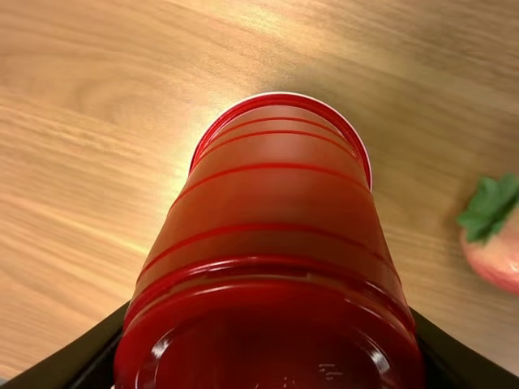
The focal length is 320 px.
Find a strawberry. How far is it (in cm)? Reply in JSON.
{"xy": [489, 220], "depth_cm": 15.3}
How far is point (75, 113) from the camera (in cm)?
20.1
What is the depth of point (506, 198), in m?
0.147
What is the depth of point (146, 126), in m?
0.197
